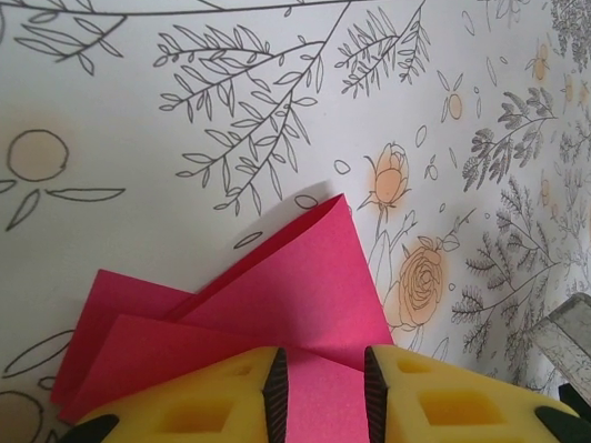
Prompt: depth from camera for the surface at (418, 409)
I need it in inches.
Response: 2.5

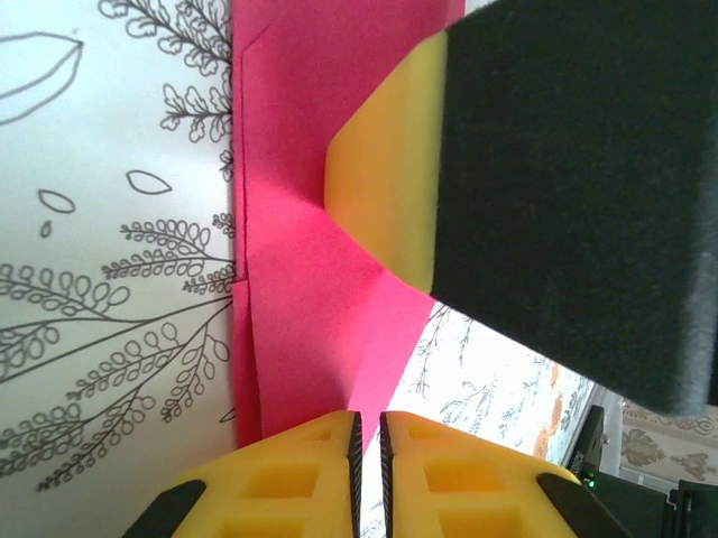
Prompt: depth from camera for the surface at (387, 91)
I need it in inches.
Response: 2.5

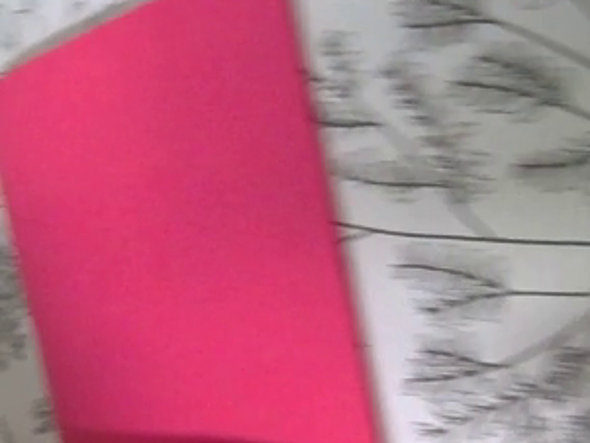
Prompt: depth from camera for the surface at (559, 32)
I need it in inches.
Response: 4.4

